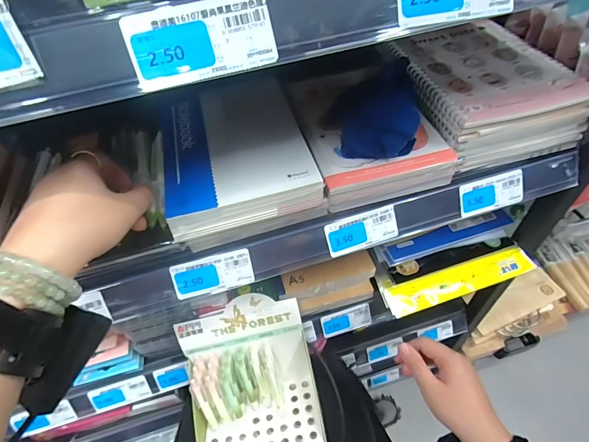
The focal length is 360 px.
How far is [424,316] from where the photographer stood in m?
0.74

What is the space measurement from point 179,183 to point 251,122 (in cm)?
10.8

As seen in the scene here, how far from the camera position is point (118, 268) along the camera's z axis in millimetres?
346

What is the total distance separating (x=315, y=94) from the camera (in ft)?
1.48

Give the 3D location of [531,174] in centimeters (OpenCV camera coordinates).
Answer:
(32.6, -6.3, 49.1)

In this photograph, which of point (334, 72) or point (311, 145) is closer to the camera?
point (311, 145)

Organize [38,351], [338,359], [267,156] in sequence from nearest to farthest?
[38,351] → [267,156] → [338,359]

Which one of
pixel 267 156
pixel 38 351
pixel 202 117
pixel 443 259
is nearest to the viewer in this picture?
pixel 38 351

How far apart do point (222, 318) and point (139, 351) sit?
13.6cm

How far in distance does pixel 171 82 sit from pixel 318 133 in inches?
8.75

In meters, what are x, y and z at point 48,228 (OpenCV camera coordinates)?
(-0.156, 0.005, 0.226)

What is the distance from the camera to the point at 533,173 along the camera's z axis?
488 millimetres

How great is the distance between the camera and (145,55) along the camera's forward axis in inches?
7.78

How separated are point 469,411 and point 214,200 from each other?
1.136 feet

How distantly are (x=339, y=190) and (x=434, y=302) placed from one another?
0.26 meters

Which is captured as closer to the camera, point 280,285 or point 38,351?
point 38,351

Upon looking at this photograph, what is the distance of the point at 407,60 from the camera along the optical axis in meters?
0.42

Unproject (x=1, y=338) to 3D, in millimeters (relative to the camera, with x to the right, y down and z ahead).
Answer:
(-161, 64, 195)

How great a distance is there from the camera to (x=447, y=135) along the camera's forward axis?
0.38 meters

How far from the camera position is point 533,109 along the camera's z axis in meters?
0.35

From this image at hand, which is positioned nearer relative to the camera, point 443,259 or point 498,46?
point 498,46

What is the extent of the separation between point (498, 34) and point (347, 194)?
0.958ft

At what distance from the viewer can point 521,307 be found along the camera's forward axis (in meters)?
0.90
